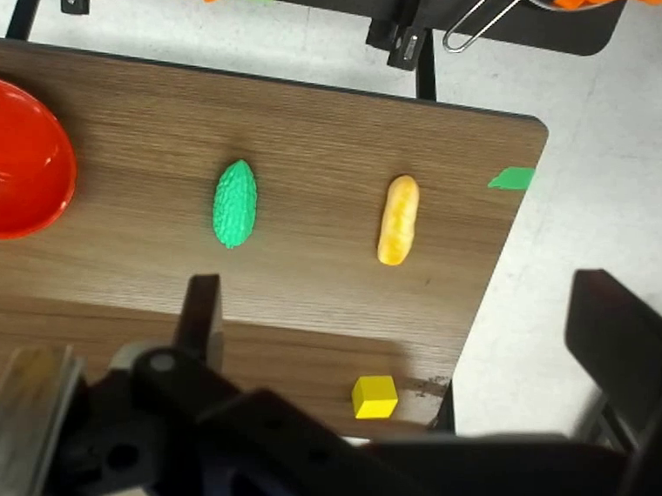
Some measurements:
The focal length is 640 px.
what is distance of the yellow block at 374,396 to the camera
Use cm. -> 78.2 centimetres
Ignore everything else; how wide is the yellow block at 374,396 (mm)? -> 58 millimetres
